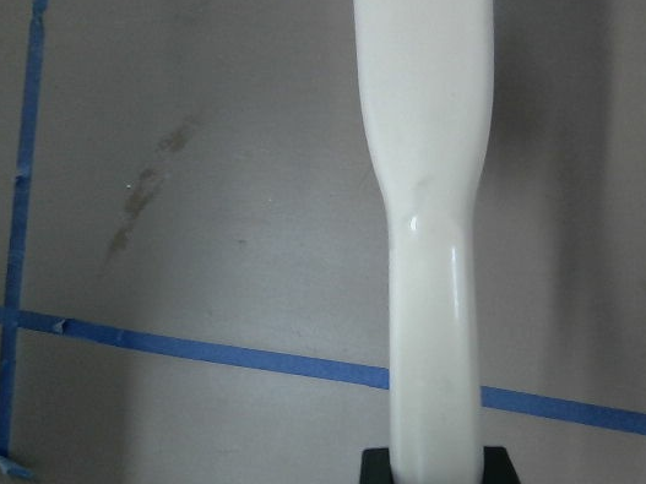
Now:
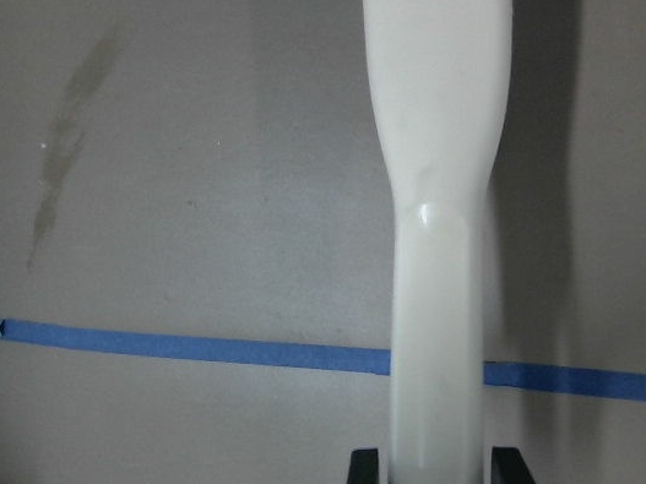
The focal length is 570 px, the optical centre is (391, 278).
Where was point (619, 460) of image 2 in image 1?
hidden
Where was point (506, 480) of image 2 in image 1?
on the gripper
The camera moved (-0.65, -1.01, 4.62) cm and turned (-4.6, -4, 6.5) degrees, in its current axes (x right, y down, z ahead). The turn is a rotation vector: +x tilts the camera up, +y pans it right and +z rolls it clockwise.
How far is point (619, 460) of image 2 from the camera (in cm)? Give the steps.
Match in image 1: hidden, so can't triangulate
Estimated depth ≈ 20.5 cm
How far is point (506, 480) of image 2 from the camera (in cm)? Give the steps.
Match in image 1: it moves with the camera, so can't triangulate
Estimated depth ≈ 13.7 cm
